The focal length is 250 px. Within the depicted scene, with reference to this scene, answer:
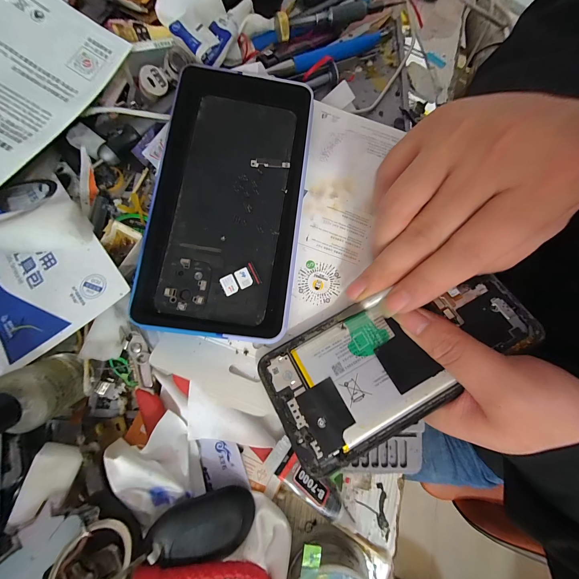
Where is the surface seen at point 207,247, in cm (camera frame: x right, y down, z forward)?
(-5.5, -2.8, 16.6)

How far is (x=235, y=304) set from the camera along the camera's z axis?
6.34 inches

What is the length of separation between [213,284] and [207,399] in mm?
71

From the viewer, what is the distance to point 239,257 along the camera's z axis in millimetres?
166

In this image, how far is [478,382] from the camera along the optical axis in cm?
12.3

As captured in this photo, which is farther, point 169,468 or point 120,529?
point 169,468

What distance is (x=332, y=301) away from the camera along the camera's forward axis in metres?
0.172

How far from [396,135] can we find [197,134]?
0.153 m

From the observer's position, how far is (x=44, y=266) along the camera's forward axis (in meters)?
0.157

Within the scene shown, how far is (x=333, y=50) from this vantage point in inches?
8.21

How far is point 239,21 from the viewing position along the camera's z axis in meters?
0.201

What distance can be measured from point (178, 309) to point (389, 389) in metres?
0.138

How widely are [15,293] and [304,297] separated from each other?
0.180 m

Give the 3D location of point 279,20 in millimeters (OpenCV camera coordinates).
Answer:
(-8, -222, 203)

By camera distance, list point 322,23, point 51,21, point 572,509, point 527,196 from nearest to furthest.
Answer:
1. point 527,196
2. point 572,509
3. point 51,21
4. point 322,23

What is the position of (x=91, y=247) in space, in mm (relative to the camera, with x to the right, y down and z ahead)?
(-128, -27, 160)

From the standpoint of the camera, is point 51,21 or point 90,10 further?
point 90,10

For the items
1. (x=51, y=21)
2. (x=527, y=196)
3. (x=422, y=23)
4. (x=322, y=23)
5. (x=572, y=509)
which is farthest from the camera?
(x=422, y=23)

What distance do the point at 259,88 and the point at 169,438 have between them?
243mm

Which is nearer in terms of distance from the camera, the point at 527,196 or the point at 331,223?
the point at 527,196

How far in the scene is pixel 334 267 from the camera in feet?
0.579

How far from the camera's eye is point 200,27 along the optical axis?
17.7cm
